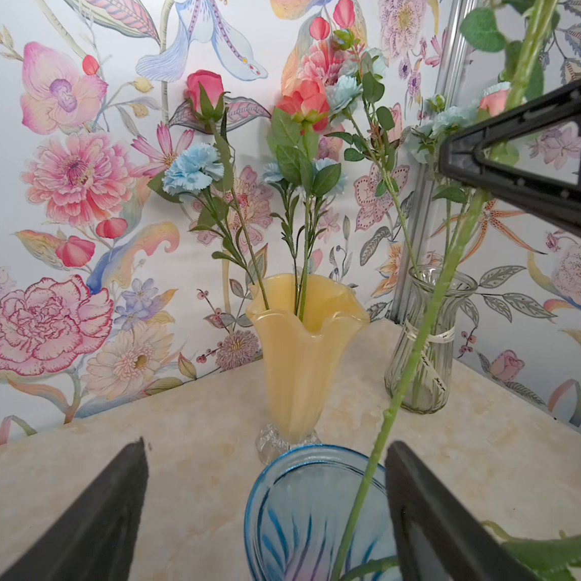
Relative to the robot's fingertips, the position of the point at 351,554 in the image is lower.
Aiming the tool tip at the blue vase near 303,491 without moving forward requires 2 centimetres to the right and 11 centimetres down.
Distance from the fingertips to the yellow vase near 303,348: 26 centimetres.
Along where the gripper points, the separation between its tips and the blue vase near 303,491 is 6 centimetres.
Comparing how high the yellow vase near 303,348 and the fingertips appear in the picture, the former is higher.
